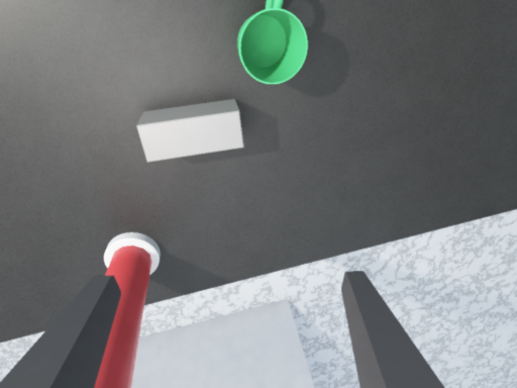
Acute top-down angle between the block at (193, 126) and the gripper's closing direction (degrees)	5 degrees
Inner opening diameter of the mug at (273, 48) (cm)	7.7 centimeters
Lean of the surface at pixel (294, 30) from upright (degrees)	5 degrees
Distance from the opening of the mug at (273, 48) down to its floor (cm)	7.7 centimeters
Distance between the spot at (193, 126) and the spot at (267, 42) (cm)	15.3 centimeters
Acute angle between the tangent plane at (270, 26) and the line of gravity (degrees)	90 degrees
